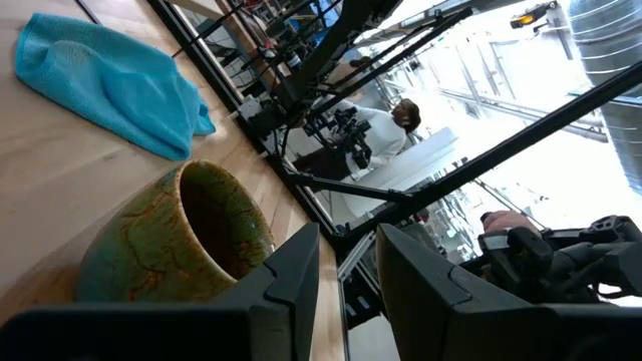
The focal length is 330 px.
**Question:** how long the blue cloth is? Answer in a sentence.
**Answer:** The object referred to as the blue cloth is roughly 28.0 cm long.

